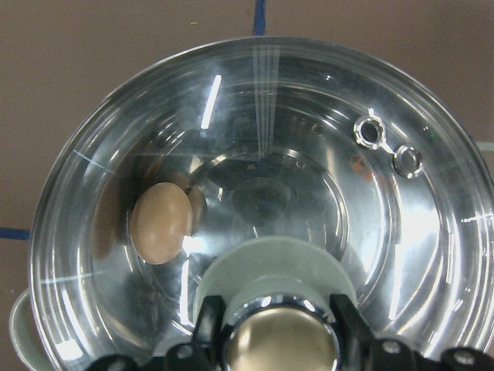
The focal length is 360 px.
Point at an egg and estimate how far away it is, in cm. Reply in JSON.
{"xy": [162, 212], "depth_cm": 24.1}
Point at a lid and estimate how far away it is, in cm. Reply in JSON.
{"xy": [318, 179], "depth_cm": 26.2}
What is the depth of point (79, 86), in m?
0.299
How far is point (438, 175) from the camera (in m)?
0.194
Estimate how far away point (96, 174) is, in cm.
18.5
